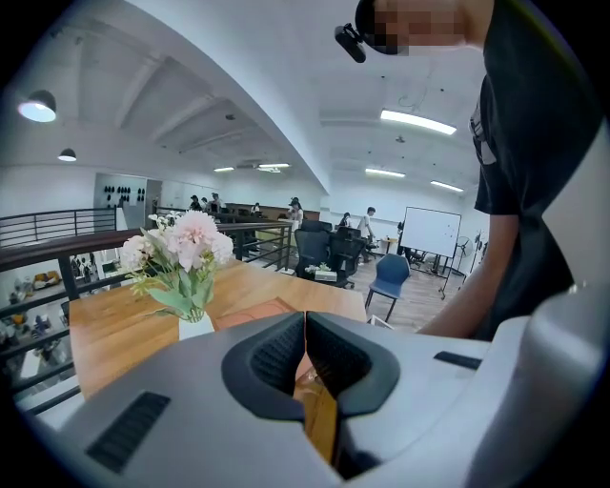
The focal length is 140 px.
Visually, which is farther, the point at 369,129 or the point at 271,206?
the point at 271,206

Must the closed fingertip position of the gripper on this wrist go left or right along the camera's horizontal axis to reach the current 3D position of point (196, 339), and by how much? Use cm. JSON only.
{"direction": "left", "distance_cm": 6.8}

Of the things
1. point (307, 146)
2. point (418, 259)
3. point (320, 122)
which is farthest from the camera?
point (418, 259)

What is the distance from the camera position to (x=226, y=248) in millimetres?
192

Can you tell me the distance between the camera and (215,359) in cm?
4.8

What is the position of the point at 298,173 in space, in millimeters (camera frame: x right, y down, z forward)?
(-281, -2776, 5489)

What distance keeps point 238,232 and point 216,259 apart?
1259 millimetres

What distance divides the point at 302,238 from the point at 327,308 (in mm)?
1416

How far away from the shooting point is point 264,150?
4.466 meters

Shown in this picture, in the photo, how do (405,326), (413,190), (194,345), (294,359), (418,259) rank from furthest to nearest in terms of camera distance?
1. (413,190)
2. (418,259)
3. (405,326)
4. (294,359)
5. (194,345)

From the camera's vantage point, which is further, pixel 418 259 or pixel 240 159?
pixel 240 159

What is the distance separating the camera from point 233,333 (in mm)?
73

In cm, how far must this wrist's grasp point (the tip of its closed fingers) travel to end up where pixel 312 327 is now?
1.7

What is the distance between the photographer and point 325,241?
2.205 metres

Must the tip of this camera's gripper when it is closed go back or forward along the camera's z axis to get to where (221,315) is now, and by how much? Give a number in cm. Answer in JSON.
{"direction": "forward", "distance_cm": 35.6}

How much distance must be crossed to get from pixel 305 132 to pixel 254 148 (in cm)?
287.4

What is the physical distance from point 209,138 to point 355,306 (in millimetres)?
5699

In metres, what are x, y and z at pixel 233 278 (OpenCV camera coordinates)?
(-0.418, 0.209, 0.765)

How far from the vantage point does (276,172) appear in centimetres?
548.5

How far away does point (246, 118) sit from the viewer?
2733 mm

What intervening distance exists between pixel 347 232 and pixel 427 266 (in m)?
4.590

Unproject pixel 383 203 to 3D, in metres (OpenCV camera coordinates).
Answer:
(3.184, -1.601, 5.376)

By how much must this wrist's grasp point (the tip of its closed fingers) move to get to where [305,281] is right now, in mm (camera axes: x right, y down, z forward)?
(-10, 200, 803)

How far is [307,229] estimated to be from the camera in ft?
6.897

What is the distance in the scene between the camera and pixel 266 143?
400.6 cm

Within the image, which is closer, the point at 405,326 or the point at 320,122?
the point at 405,326

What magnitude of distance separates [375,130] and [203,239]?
425.6 centimetres
